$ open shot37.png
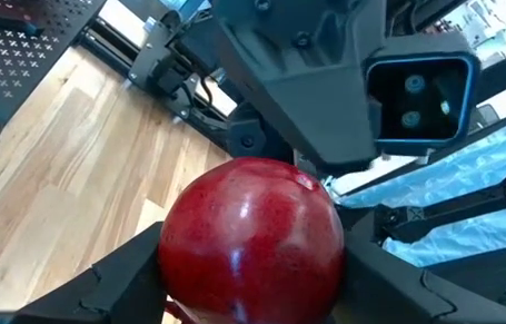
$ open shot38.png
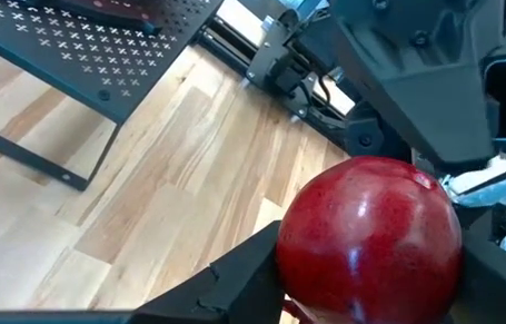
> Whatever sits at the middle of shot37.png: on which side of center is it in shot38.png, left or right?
right
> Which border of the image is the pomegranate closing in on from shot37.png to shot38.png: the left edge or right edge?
right edge
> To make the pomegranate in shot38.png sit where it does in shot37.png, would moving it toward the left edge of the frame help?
yes
